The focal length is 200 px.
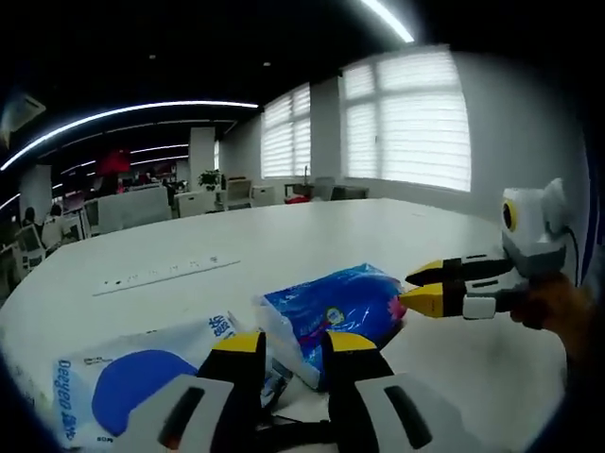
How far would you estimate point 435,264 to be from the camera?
19.6 cm

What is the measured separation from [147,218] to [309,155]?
2.565 metres

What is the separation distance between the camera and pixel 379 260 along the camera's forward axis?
36.9cm

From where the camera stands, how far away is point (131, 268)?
0.306 meters

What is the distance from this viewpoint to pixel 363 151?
223.5cm

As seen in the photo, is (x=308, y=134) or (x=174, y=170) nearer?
(x=308, y=134)

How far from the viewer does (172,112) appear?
10.331 feet

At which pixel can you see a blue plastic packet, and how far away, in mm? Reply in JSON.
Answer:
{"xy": [336, 309], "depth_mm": 168}

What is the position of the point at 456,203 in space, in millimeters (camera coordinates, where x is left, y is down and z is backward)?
(-1494, -348, -1458)

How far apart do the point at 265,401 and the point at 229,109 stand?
5.215m

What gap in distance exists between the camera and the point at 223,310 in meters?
0.223

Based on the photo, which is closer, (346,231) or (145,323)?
(145,323)

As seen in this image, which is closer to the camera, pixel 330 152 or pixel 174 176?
pixel 330 152

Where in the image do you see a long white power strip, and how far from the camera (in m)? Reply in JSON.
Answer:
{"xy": [166, 273], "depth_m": 0.302}

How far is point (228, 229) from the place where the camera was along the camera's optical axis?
0.594 m

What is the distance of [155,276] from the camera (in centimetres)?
28.8

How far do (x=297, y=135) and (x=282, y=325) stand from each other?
138.56 inches

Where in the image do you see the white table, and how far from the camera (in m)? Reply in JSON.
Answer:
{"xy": [313, 231], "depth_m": 0.572}

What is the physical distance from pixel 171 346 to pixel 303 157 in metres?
3.312

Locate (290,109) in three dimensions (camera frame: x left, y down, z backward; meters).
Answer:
(0.170, -2.413, -3.117)
